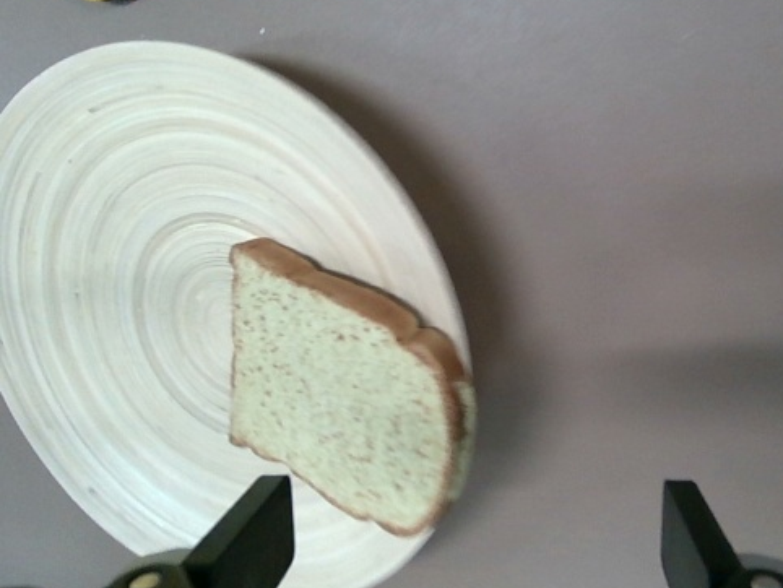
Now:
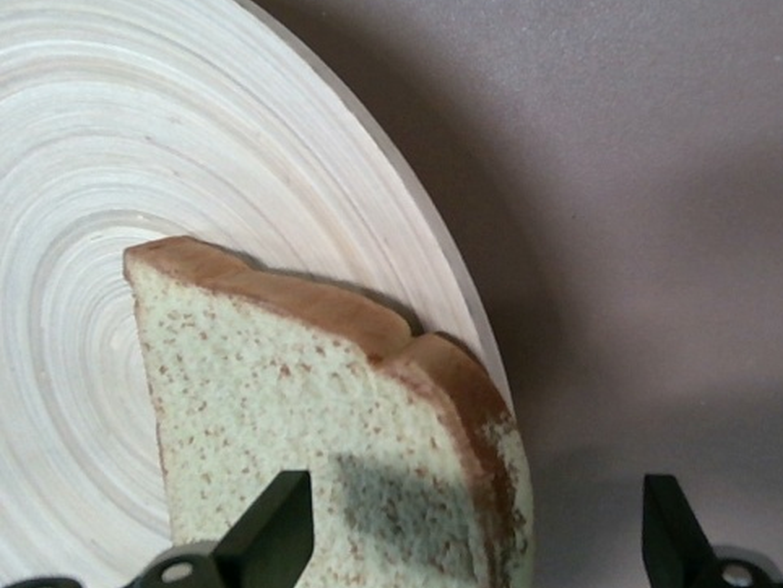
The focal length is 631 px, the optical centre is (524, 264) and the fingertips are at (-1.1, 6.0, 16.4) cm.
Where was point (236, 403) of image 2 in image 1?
[301, 351]
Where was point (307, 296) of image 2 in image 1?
[360, 296]
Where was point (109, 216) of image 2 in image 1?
[214, 216]
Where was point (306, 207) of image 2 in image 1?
[357, 237]
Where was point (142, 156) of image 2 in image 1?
[247, 185]
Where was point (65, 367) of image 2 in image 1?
[157, 307]
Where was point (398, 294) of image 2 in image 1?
[410, 300]
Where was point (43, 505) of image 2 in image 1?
[123, 397]
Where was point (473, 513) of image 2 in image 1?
[444, 426]
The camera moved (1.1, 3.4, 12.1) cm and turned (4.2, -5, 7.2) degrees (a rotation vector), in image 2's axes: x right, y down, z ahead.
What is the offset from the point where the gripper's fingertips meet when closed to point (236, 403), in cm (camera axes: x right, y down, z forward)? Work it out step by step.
Same point in image 1: (301, 351)
Lens distortion: small
Without the rotation = (301, 351) rotated by (-4.2, 5, -7.2) degrees = (374, 419)
Shift in x = 374 − 236 = 138 px
Pixels from centre = 374 − 524 = -150 px
Depth = (focal length × move right − pixels from centre × move ahead) ÷ shift = (631 × 1.1 − (-150) × 12.1) ÷ 138 = (694.1 − (-1815)) ÷ 138 = 2509.1 ÷ 138 = 18.2 cm
Right of the camera = (x − centre x) × depth ÷ focal length = (236 − 524) × 18.2 ÷ 631 = -8.3 cm
Down from the camera = (y − centre y) × depth ÷ focal length = (403 − 264) × 18.2 ÷ 631 = 4.0 cm
Offset = (right, down, depth) − fingertips = (-8.3, 4.0, 18.2) − (-1.1, 6.0, 16.4) = (-7.2, -2.0, 1.8) cm
Between the fingers? no
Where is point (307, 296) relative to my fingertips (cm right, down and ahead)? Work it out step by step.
Same point in image 1: (360, 296)
Lens distortion: small
Without the rotation = (360, 296) rotated by (-4.2, 5, -7.2) degrees = (425, 358)
Shift in x = 425 − 307 = 118 px
Pixels from centre = 425 − 524 = -99 px
Depth = (focal length × move right − pixels from centre × move ahead) ÷ shift = (631 × 1.1 − (-99) × 12.1) ÷ 118 = (694.1 − (-1197.9)) ÷ 118 = 1892 ÷ 118 = 16.0 cm
Right of the camera = (x − centre x) × depth ÷ focal length = (307 − 524) × 16.0 ÷ 631 = -5.5 cm
Down from the camera = (y − centre y) × depth ÷ focal length = (296 − 264) × 16.0 ÷ 631 = 0.8 cm
Offset = (right, down, depth) − fingertips = (-5.5, 0.8, 16.0) − (-1.1, 6.0, 16.4) = (-4.4, -5.2, -0.4) cm
Between the fingers? no
